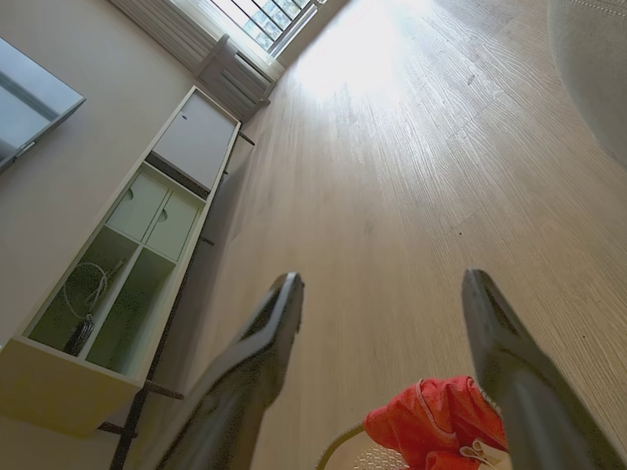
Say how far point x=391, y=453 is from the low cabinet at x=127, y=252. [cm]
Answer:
138.4 cm
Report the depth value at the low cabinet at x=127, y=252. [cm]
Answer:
161.7 cm
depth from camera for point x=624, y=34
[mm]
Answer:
250 mm
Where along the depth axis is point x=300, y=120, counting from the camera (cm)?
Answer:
221.9 cm
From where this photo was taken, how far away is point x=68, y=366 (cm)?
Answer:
124.3 cm
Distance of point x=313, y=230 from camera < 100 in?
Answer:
yes
